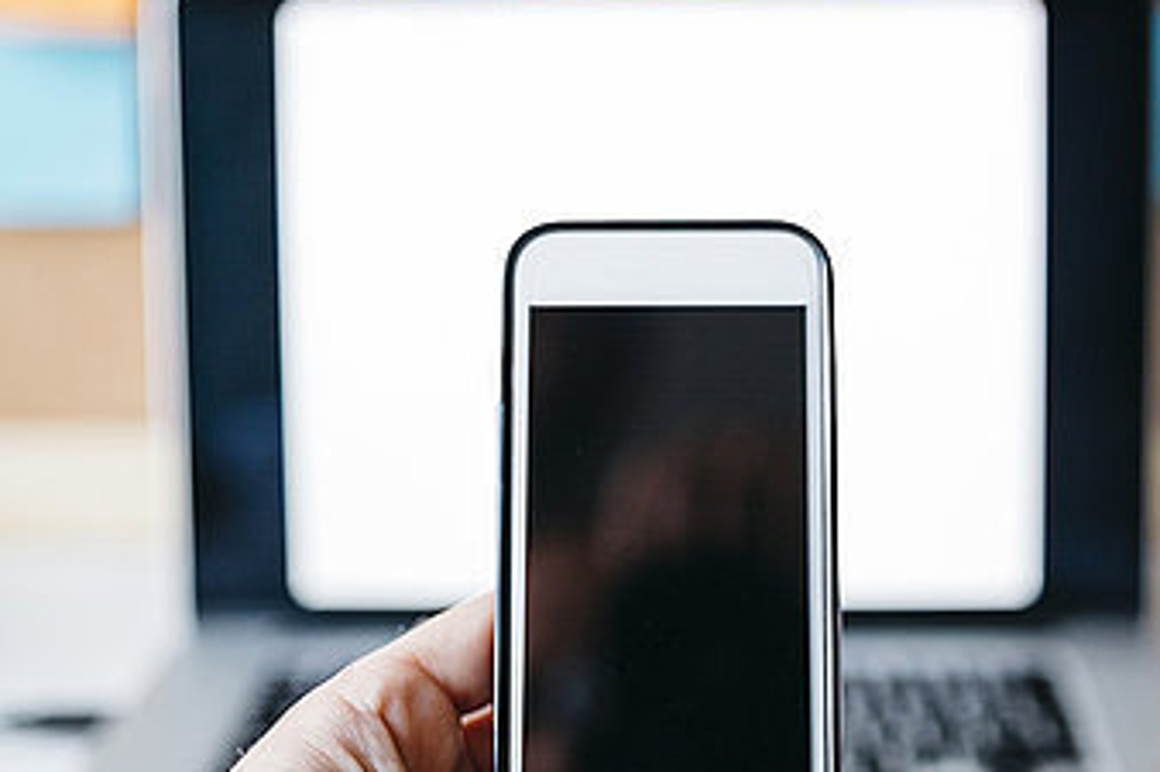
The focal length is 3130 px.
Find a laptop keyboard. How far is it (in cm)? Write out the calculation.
Location: (894, 732)
Endpoints: (248, 711), (1079, 739)
Apparent size = √((1079 - 248)² + (739 - 711)²) = 831 px
Physical size ≈ 24.4 cm
Distance = focal length × physical size / apparent size = 3130 × 24.4 / 831 = 91.9 cm
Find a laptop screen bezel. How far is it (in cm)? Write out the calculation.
Location: (248, 337)
Endpoints: (173, 255), (1147, 289)
Apparent size = √((1147 - 173)² + (289 - 255)²) = 975 px
Physical size ≈ 31.7 cm
Distance = focal length × physical size / apparent size = 3130 × 31.7 / 975 = 101.8 cm
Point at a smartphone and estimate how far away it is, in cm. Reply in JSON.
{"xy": [670, 540], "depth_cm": 72.8}
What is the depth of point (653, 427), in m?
0.732
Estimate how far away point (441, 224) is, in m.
1.006
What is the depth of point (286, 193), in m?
1.012
